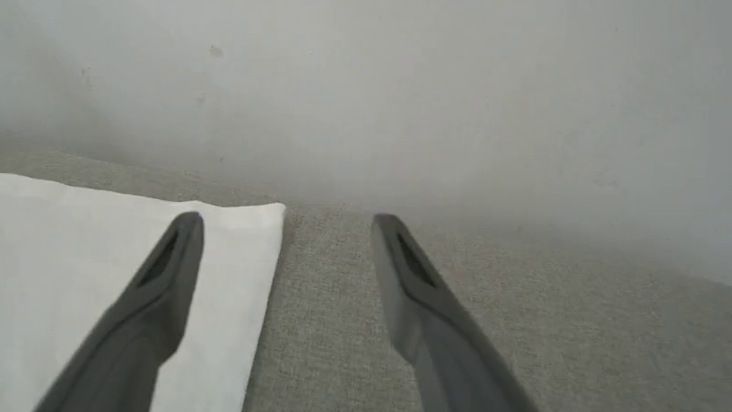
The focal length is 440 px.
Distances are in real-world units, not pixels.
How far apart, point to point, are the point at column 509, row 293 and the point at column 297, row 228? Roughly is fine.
They're about 12 cm apart.

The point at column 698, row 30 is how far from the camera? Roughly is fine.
It's roughly 28 cm from the lens.

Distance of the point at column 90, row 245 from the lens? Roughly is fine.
The depth is 22 cm.

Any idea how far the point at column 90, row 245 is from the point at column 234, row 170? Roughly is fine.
It comes to 20 cm.

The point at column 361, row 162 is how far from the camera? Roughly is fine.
Its depth is about 39 cm.

